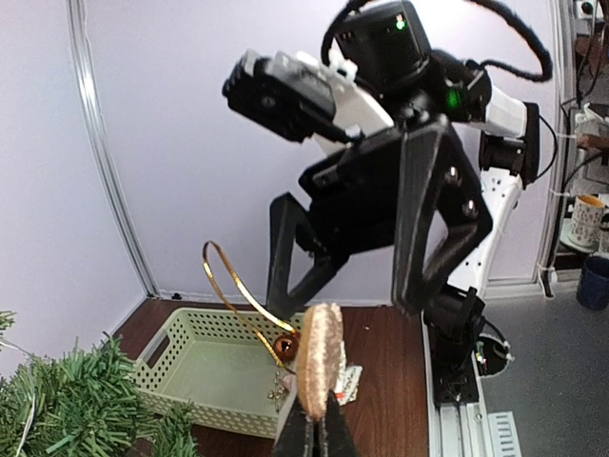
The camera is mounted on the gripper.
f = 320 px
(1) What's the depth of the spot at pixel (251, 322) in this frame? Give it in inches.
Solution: 22.1
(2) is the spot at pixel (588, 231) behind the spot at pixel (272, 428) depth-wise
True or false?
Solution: true
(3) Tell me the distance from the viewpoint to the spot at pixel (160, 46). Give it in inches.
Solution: 21.8
